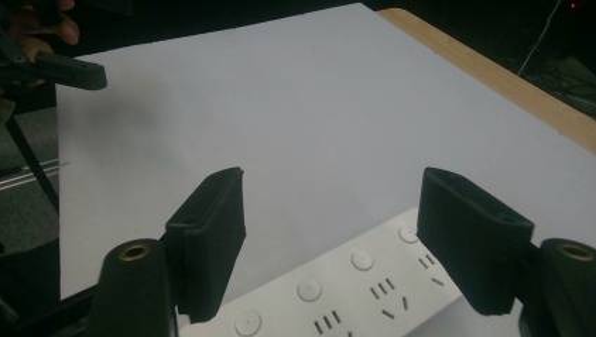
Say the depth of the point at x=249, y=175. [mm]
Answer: around 297 millimetres
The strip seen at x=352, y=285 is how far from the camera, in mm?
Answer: around 198 millimetres
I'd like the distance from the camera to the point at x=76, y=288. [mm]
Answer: around 221 millimetres
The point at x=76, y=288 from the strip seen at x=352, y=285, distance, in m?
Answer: around 0.197 metres
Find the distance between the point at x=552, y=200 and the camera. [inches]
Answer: around 11.6 inches
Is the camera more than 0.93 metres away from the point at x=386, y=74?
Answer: no
